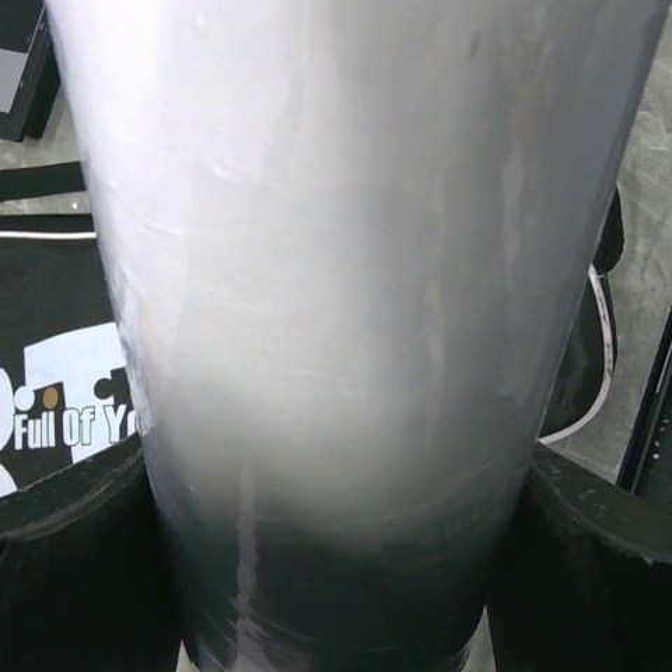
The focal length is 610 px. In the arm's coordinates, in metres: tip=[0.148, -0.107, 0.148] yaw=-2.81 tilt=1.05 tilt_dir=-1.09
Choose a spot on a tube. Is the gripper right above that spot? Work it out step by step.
Tube: pixel (350, 153)
Where the gripper would land: (343, 410)
Gap right in the picture ~ 0.029 m
Gap up in the picture ~ 0.021 m
Picture right, in the arm's axes = (cos(yaw), sin(yaw)) = (cos(-2.81), sin(-2.81)) = (-0.946, -0.326)
Picture up, in the arm's axes = (-sin(yaw), cos(yaw)) = (0.326, -0.946)
Move = gap right * picture right + gap up * picture up = 0.029 * (-0.946, -0.326) + 0.021 * (0.326, -0.946) = (-0.021, -0.029) m
Target = tip + move = (0.148, -0.107) + (-0.021, -0.029) = (0.127, -0.136) m
Distance to move = sqrt((-0.021)**2 + (-0.029)**2) = 0.036 m
Lined up (within 0.02 m)? 0.036 >= 0.02, so no
